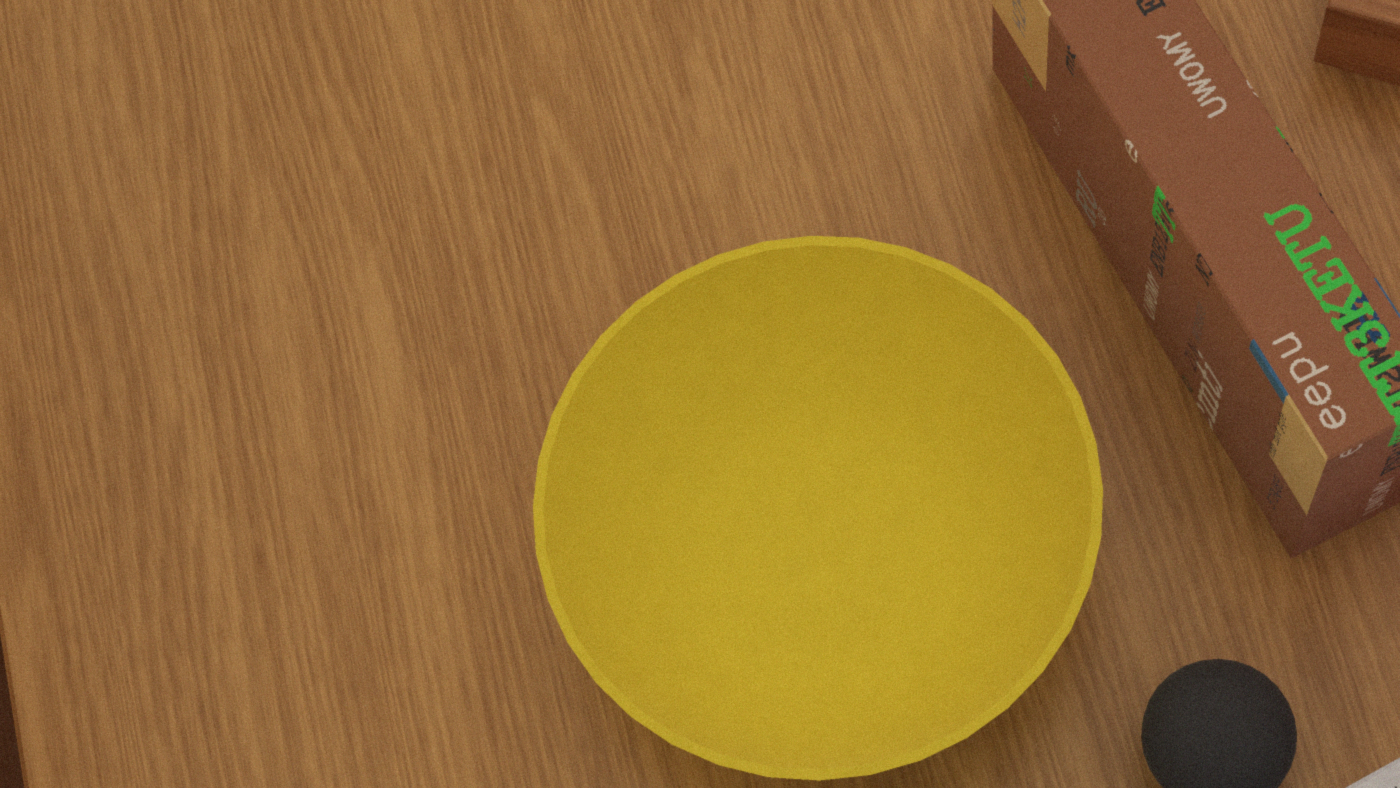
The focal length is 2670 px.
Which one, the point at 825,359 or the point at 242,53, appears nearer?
the point at 825,359

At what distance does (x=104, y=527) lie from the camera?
827 millimetres

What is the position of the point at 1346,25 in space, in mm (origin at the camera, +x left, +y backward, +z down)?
(-196, -810, -112)

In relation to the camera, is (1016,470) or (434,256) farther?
(434,256)

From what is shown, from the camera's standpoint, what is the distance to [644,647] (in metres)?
0.773

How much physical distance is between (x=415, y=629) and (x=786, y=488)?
0.120 m

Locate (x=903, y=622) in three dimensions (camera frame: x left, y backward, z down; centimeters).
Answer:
(-6.0, -78.6, 6.7)

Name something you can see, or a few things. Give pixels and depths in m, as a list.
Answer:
- bowl [818,507]: 0.801 m

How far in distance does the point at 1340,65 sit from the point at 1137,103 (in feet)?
0.409

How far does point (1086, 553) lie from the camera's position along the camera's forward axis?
74.3 cm

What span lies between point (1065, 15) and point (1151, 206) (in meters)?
0.059

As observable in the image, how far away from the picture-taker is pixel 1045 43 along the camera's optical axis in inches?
30.30

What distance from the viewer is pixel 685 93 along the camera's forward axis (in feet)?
2.812

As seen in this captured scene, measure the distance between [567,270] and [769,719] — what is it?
0.537 ft

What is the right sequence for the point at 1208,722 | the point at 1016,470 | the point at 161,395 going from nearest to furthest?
1. the point at 1208,722
2. the point at 1016,470
3. the point at 161,395

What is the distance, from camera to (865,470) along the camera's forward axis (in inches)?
31.62

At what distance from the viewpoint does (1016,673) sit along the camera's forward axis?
740 mm

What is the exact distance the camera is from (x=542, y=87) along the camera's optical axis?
0.863 m
